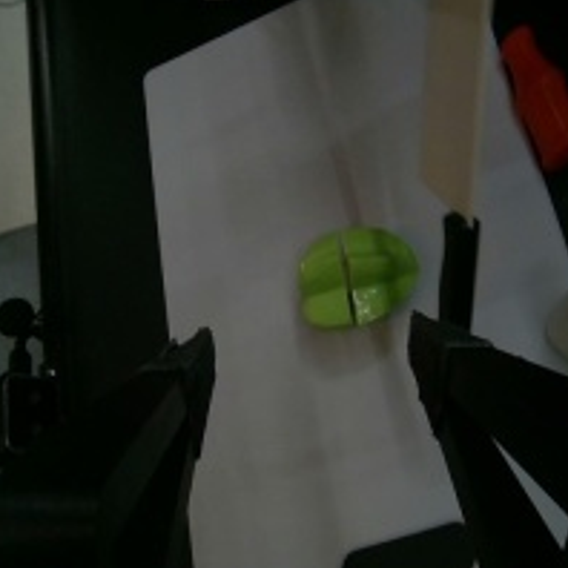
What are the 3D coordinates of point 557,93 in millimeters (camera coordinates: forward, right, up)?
(283, 175, 92)

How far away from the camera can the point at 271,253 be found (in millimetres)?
338

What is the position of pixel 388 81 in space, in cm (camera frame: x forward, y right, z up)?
(34.1, 8.0, 11.5)

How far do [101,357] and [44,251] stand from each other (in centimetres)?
9.1

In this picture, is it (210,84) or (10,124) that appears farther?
(10,124)

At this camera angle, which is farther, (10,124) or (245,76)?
(10,124)

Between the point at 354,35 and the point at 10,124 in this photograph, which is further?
the point at 10,124

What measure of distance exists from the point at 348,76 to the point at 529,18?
133 millimetres

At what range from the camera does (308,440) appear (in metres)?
0.299

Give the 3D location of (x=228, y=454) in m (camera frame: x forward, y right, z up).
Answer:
(0.315, -0.039, -0.089)

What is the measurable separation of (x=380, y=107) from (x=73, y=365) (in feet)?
0.924

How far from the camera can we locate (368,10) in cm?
36.1

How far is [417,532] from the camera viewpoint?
0.879ft

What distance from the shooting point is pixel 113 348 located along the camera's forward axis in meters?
0.352

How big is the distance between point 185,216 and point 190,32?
0.135m

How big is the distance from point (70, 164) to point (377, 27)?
0.281 m

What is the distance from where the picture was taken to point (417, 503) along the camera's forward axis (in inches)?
10.71

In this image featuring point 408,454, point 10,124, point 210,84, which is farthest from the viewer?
point 10,124

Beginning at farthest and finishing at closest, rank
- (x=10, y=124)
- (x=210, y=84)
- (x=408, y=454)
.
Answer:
(x=10, y=124), (x=210, y=84), (x=408, y=454)

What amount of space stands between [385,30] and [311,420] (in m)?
0.232

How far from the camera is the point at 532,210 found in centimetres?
29.0

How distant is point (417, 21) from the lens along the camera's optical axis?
1.134ft

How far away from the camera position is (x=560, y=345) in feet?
0.862
